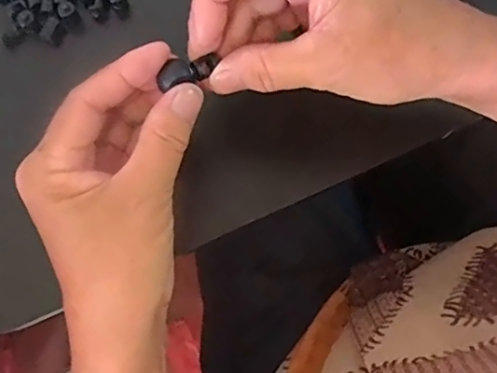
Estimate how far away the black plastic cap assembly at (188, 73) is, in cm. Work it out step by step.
Endpoints: (156, 78), (220, 59)
Physical size ≈ 3.1 cm
Size in the image = √((220 − 156)² + (78 − 59)²) = 67 px
Focal length ≈ 540 px
Distance from the camera = focal length × physical size ÷ size in the image = 540 × 3.1 ÷ 67 = 25.0 cm
